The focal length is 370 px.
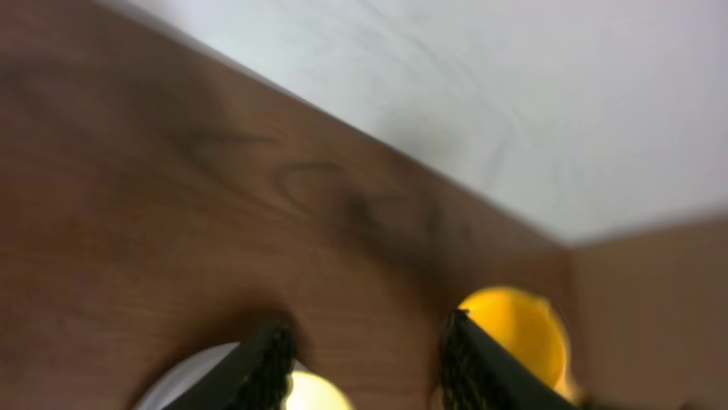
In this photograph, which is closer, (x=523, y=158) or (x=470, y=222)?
(x=523, y=158)

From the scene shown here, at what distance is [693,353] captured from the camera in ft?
2.203

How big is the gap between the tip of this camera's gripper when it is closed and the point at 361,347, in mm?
305

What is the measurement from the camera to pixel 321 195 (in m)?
0.400

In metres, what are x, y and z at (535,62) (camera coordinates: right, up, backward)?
(0.170, 0.145, -0.372)

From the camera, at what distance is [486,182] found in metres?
0.624

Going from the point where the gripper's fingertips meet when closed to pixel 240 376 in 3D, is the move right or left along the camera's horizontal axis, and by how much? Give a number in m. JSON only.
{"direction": "left", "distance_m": 0.022}

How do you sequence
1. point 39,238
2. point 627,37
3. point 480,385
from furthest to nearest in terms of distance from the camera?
point 627,37
point 39,238
point 480,385

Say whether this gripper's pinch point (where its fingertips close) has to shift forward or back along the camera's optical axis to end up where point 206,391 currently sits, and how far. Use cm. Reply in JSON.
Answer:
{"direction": "back", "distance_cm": 3.6}

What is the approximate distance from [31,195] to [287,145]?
0.209m

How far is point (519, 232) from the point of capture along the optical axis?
2.378 feet

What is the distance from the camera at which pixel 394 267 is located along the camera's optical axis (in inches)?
17.63

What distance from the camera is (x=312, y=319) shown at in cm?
34.9

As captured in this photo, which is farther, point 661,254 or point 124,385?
point 661,254

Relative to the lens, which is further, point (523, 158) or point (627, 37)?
point (523, 158)

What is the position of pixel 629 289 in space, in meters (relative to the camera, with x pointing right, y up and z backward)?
(0.558, -0.180, -0.779)

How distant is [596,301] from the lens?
81.8 centimetres

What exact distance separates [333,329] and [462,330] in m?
0.299

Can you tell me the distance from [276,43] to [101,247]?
227 millimetres

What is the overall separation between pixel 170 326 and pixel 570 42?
1.393 ft

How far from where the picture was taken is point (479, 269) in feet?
1.905

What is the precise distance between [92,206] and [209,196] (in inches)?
3.27

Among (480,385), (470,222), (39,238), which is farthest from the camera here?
(470,222)

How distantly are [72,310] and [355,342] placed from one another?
9.37 inches

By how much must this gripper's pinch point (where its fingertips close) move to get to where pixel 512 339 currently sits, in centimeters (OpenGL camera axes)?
(8.4, -4.4, -11.6)

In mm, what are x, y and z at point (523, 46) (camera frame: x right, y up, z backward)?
(150, 153, -353)

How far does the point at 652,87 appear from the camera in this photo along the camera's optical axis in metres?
0.411
